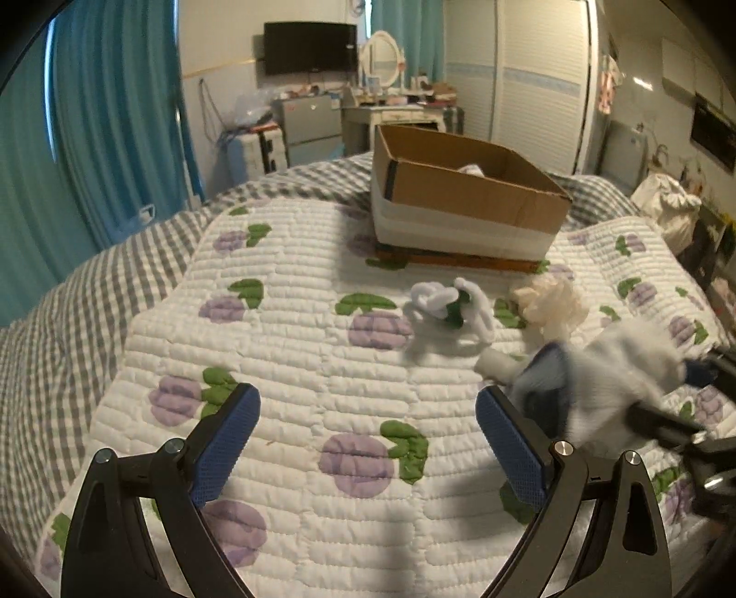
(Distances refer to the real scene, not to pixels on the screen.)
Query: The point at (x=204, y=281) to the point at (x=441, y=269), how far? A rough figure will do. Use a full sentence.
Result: From the point at (x=204, y=281) to the point at (x=441, y=269) it is 25 cm.
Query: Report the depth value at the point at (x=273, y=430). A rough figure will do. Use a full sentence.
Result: The z-distance from the camera to the point at (x=273, y=430) is 16 cm.
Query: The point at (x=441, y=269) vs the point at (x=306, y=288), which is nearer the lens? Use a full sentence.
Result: Comparing the point at (x=441, y=269) with the point at (x=306, y=288), the nearer to the camera is the point at (x=306, y=288).
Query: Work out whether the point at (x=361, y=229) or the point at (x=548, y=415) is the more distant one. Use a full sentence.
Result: Of the point at (x=361, y=229) and the point at (x=548, y=415), the more distant from the viewpoint is the point at (x=361, y=229).
